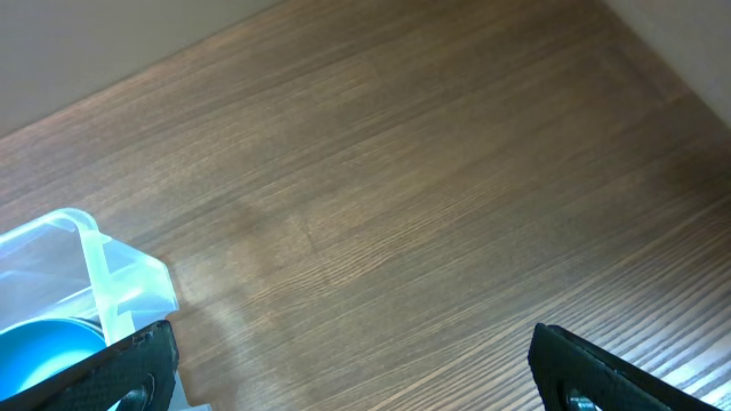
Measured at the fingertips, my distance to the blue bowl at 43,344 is 407 millimeters.
